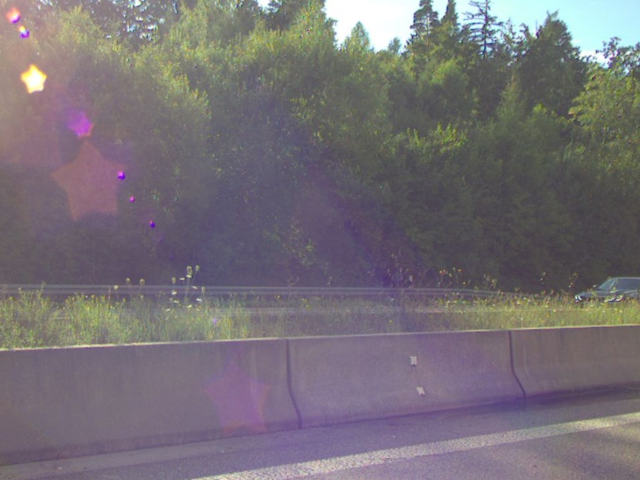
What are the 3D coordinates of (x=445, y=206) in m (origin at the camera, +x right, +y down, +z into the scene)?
(7.28, -1.87, 45.34)

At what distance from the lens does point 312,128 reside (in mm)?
36904

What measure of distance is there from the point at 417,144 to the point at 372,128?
911 centimetres

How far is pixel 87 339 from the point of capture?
6226mm

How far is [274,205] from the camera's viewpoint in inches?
1339

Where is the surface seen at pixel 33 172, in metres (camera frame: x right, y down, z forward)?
(-11.01, -2.53, 26.30)

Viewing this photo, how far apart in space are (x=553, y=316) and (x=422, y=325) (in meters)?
3.03

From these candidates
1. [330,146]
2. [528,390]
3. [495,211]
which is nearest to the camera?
[528,390]

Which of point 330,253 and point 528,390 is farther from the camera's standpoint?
point 330,253

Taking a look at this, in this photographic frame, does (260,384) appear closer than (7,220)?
Yes

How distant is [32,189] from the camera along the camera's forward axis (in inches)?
1048

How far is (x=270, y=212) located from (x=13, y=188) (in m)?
13.2

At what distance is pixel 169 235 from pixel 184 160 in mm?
3219

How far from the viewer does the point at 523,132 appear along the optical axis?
48.2 meters

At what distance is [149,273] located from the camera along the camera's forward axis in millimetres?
30586

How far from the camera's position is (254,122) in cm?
3460

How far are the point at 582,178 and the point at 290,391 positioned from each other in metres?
48.6

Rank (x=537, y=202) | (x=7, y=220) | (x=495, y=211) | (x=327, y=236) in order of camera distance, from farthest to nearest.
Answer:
(x=537, y=202) > (x=495, y=211) > (x=327, y=236) > (x=7, y=220)

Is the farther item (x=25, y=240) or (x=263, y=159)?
(x=263, y=159)

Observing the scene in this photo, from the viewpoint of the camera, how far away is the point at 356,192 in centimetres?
3625

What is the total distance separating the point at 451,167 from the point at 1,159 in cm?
2857

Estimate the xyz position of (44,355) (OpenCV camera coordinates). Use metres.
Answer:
(-2.25, 0.91, 5.58)

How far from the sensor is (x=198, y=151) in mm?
30132
